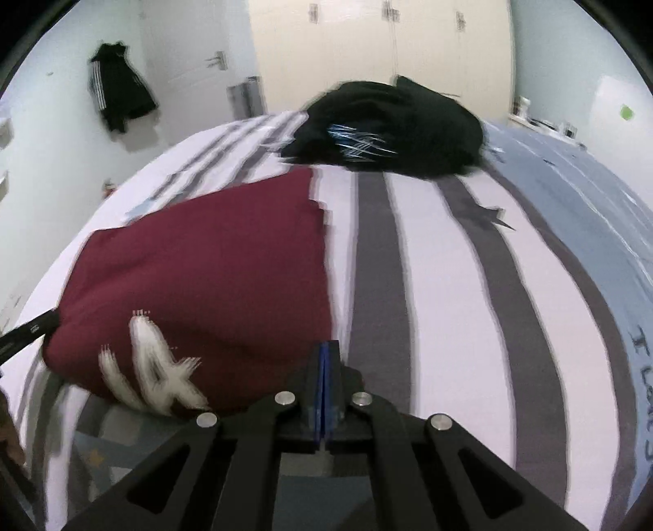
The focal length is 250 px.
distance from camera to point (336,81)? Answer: 1108 millimetres
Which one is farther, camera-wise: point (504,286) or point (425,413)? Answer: point (504,286)
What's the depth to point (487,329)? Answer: 136 millimetres
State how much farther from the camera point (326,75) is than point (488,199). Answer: 838 millimetres
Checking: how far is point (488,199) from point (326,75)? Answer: 1386 millimetres
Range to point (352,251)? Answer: 200 millimetres
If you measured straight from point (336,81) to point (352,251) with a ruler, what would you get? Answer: 1450 millimetres
